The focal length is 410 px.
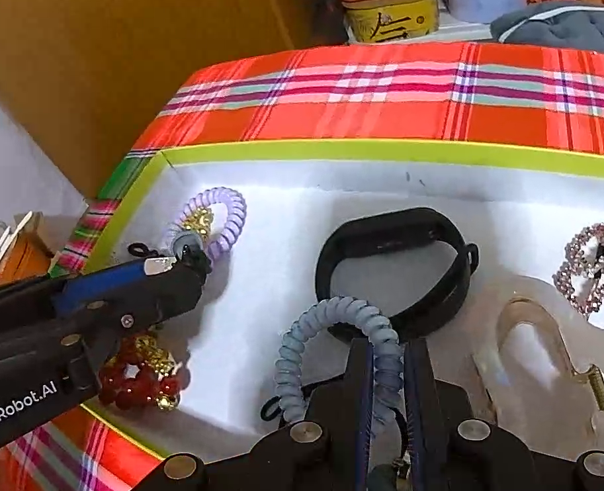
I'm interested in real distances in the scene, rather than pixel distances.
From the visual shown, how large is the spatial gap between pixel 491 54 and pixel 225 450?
0.943 feet

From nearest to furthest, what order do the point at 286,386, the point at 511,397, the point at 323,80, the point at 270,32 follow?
the point at 511,397 → the point at 286,386 → the point at 323,80 → the point at 270,32

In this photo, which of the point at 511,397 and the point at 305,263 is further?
the point at 305,263

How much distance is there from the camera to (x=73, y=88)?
2.526 feet

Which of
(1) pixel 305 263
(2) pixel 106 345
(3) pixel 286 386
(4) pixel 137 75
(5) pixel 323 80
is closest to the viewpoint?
(2) pixel 106 345

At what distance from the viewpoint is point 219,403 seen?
16.9 centimetres

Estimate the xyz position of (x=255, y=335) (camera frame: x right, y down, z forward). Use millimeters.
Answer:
(-22, 40, 181)

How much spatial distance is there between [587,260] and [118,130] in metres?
0.963

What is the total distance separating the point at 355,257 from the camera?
0.603 ft

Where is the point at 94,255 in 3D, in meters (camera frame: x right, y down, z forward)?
(-0.122, 0.005, 0.216)

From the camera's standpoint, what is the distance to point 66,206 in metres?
1.106

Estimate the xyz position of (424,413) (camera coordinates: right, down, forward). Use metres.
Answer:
(0.025, 0.036, 0.079)

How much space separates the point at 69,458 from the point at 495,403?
0.222 metres

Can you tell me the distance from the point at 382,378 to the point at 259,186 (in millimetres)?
142

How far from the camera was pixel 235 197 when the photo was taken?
23.1cm

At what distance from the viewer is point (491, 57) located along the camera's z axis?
0.238m

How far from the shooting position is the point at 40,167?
99.9 centimetres

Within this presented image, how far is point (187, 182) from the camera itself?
255 millimetres

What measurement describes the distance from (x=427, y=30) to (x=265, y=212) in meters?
0.763

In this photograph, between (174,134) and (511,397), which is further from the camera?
(174,134)

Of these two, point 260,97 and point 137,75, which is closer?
point 260,97

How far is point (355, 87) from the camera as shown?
0.265 m
